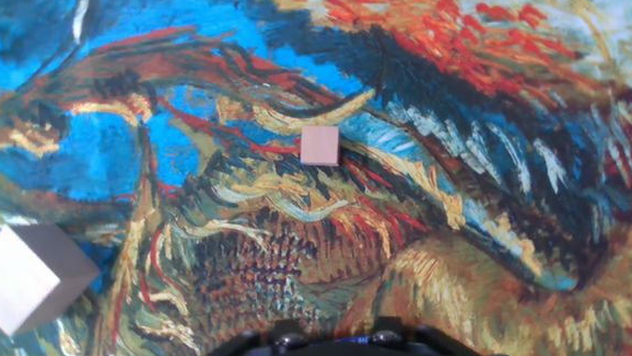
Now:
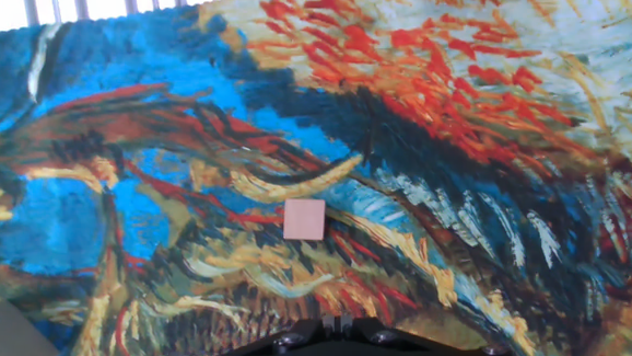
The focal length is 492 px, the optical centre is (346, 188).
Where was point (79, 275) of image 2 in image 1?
[117, 201]
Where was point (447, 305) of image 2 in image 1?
[456, 228]
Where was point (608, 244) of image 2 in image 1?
[613, 170]
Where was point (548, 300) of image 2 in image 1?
[554, 223]
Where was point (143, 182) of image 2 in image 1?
[175, 116]
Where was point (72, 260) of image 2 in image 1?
[111, 187]
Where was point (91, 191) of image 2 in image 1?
[128, 124]
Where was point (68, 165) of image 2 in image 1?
[107, 101]
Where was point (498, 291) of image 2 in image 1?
[505, 215]
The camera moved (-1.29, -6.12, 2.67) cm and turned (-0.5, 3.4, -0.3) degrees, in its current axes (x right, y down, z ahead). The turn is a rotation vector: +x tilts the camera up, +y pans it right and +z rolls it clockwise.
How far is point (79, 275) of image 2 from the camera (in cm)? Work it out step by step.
Same point in image 1: (117, 201)
Lens distortion: small
With the camera's turn undone = (117, 201) rotated by (0.5, -3.4, 0.3) degrees = (80, 196)
Shift in y = 196 - 275 = -79 px
Pixels from centre = 196 - 188 = 8 px
Depth = (focal length × move down - pixels from centre × move ahead) / shift = (492 × (-6.12) - 8 × 2.67) / (-79) = (-3011.04 - 21.36) / (-79) = -3032.4 / (-79) = 38.4 cm
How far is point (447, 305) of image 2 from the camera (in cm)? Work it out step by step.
Same point in image 1: (456, 228)
Lens distortion: small
With the camera's turn undone = (456, 228) rotated by (0.5, -3.4, 0.3) degrees = (425, 224)
Shift in y = 224 - 305 = -81 px
Pixels from centre = 224 - 188 = 36 px
Depth = (focal length × move down - pixels from centre × move ahead) / shift = (492 × (-6.12) - 36 × 2.67) / (-81) = (-3011.04 - 96.12) / (-81) = -3107.16 / (-81) = 38.4 cm
